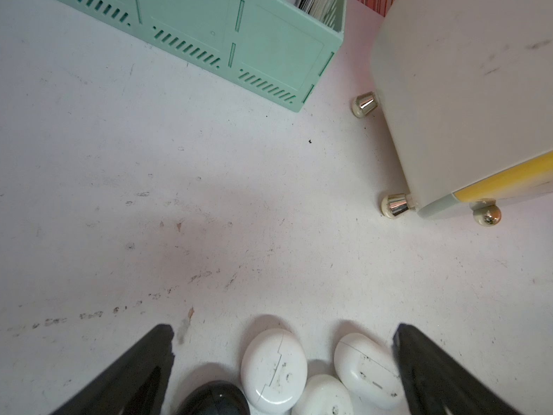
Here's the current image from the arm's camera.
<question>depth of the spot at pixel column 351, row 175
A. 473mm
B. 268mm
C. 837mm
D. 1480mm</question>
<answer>B</answer>
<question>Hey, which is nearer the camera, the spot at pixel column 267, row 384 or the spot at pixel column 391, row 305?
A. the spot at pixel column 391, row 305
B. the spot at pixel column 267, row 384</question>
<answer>B</answer>
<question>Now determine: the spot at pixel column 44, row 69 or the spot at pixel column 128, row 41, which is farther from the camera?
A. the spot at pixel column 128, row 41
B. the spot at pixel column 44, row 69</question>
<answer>A</answer>
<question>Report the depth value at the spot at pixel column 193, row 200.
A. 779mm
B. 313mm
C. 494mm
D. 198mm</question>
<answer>D</answer>
